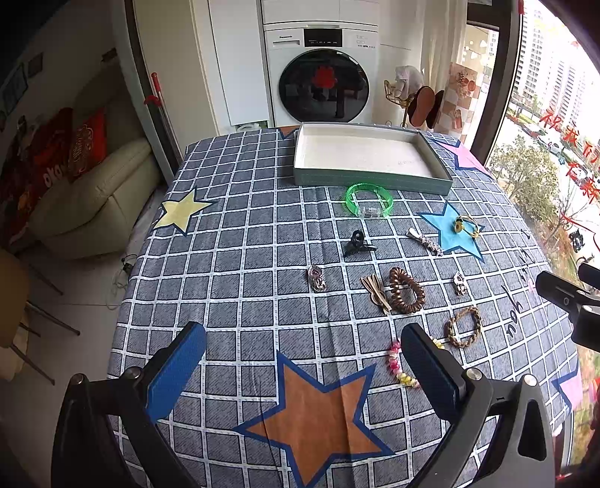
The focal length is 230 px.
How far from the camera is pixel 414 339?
3.49 inches

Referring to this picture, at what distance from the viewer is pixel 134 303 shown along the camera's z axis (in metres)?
0.266

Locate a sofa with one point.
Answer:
(85,202)

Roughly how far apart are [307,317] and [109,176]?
98.9cm

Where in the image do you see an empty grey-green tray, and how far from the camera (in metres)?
[371,178], 0.365 metres

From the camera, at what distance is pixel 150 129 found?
2.896ft

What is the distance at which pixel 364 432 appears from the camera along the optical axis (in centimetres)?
16.6

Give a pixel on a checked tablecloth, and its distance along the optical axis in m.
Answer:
(243, 262), 0.301 m

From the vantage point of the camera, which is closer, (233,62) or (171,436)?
(171,436)

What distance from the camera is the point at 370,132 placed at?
49.4 centimetres

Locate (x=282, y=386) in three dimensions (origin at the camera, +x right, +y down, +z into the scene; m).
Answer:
(-0.018, 0.143, 0.203)

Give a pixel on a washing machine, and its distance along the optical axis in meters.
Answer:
[322, 74], 0.994 meters

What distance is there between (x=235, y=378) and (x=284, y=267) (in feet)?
0.484

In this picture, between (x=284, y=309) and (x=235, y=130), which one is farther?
(x=235, y=130)

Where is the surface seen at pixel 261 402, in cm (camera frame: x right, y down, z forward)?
(-4.0, 15.9, 19.3)

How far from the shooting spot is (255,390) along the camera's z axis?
201mm

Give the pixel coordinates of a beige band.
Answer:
(375, 291)

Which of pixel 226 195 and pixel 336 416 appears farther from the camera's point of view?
pixel 226 195

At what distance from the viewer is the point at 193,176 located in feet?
1.473

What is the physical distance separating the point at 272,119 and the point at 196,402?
1.402m

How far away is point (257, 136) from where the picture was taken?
1.760 ft

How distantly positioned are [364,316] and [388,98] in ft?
4.230
